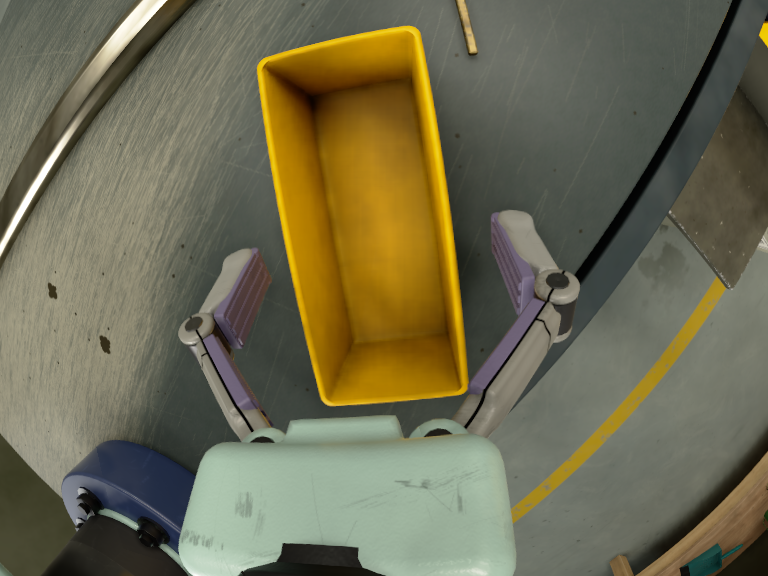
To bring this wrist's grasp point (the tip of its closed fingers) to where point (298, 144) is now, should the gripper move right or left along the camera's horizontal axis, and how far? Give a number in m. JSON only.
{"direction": "left", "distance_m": 0.029}

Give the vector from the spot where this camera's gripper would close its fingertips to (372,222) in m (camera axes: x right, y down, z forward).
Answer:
(-0.001, -0.017, 0.038)

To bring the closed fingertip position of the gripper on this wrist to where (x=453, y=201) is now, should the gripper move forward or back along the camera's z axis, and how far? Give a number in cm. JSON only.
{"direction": "forward", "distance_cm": 3.5}

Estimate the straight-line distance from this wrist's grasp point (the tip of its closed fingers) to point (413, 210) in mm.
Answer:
45

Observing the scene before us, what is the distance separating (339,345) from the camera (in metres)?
0.161

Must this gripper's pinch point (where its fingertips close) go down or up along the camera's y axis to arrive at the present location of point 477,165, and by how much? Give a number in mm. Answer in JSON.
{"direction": "up", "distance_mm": 42}

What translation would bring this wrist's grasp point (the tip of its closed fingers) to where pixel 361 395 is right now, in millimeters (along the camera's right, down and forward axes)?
(-5, 51, 9)

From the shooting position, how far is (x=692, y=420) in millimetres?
1118

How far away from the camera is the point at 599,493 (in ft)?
4.065

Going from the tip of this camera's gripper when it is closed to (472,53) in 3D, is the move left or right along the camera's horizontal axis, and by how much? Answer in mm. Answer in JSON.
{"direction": "right", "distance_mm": 42}

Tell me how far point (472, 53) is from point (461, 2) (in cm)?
2.6

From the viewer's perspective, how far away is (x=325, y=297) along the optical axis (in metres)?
0.150

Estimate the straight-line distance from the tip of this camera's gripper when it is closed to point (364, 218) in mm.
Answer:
43

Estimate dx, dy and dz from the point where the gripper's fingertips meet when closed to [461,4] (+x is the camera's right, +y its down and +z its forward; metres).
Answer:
(0.038, -0.113, 0.006)

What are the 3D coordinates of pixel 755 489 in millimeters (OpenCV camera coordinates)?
(1568, 850, 918)

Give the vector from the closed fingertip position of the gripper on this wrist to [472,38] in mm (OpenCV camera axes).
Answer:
(42, -96, 10)

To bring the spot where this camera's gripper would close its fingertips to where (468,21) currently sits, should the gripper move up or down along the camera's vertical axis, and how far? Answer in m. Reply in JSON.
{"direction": "up", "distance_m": 0.104}

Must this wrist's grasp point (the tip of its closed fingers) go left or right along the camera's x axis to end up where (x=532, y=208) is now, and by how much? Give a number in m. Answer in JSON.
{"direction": "right", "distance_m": 0.070}
